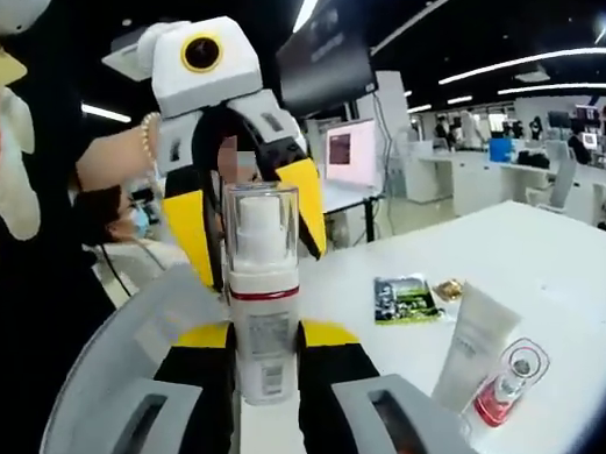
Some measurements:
Could you tell me the width of the pump bottle? In inches, please. Return JSON.
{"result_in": 1.1}
In three-dimensional space, how far apart are the pump bottle @ (264, 289) and the green sachet @ (401, 297)? In inches, please. Return JSON.
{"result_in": 17.0}
What is the depth value of the pump bottle? In inches, please. Return JSON.
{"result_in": 3.5}
What's the depth to the green sachet? In inches, please. Return JSON.
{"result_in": 16.0}
